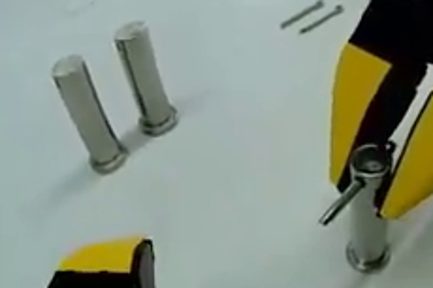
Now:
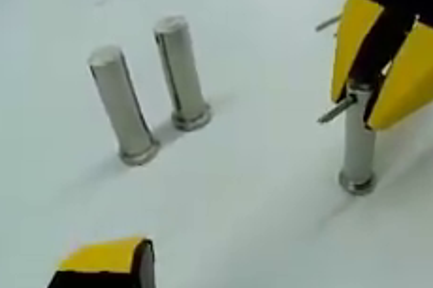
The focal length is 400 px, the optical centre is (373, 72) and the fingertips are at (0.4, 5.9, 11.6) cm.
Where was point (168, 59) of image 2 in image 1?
[130, 65]
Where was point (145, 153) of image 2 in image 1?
[114, 160]
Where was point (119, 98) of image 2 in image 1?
[84, 107]
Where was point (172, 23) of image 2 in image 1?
[131, 29]
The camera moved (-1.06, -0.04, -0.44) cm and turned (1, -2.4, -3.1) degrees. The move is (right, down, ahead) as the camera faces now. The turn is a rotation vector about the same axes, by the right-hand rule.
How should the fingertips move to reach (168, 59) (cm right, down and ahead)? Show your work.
Same point in image 1: (130, 65)
Lens distortion: too large to triangulate
Depth ≈ 19.3 cm
Right of the camera ≈ -10.9 cm
Down from the camera ≈ -0.7 cm
From the fingertips = (right, down, depth) - fingertips = (-10.9, -0.7, 19.3) - (0.4, 5.9, 11.6) = (-11.3, -6.6, 7.7) cm
Would the fingertips close on that exact spot? no
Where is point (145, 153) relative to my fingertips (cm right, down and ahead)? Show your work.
Same point in image 1: (114, 160)
Lens distortion: too large to triangulate
Depth ≈ 19.3 cm
Right of the camera ≈ -12.7 cm
Down from the camera ≈ 4.5 cm
From the fingertips = (right, down, depth) - fingertips = (-12.7, 4.5, 19.3) - (0.4, 5.9, 11.6) = (-13.1, -1.4, 7.7) cm
Would the fingertips close on that exact spot? no
